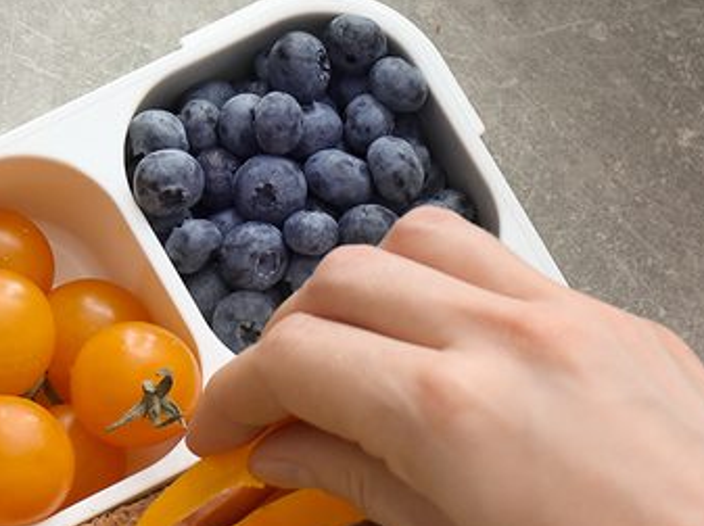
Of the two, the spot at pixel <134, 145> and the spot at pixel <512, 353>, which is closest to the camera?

the spot at pixel <512, 353>

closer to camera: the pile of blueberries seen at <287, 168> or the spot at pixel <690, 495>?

the spot at pixel <690, 495>

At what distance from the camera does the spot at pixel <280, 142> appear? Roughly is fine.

61 cm

